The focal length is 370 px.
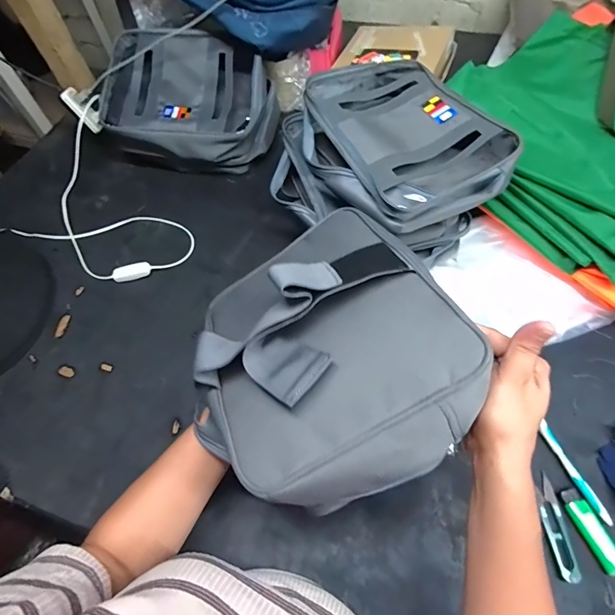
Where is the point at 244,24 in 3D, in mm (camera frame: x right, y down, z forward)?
(-107, -485, 634)

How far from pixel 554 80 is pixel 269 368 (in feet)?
2.467

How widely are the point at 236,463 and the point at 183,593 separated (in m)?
0.084

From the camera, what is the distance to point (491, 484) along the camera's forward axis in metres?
0.268

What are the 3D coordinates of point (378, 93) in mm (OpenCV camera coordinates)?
(109, -329, 570)

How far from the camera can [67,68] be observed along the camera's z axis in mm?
952

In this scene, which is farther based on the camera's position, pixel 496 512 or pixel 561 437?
pixel 561 437

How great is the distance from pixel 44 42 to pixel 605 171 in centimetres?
125.6

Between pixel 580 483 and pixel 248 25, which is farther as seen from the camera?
pixel 248 25

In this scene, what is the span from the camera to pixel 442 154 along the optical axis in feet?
1.664

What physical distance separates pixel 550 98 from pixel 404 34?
335mm

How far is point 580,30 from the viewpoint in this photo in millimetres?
665

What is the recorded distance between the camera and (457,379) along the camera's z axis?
0.265 metres

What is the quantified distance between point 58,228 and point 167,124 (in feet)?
0.875

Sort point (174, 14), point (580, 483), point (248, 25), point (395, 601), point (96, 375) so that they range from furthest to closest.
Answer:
point (174, 14)
point (248, 25)
point (96, 375)
point (580, 483)
point (395, 601)

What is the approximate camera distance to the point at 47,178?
0.707 meters

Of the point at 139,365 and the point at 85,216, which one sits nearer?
the point at 139,365

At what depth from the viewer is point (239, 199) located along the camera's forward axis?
683 millimetres

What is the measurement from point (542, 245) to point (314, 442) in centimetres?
47.1

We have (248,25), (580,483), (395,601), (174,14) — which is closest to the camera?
(395,601)

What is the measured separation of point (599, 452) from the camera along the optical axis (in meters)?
0.443

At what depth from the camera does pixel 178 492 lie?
344mm

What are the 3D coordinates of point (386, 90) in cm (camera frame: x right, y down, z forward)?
(12.2, -33.6, 57.2)
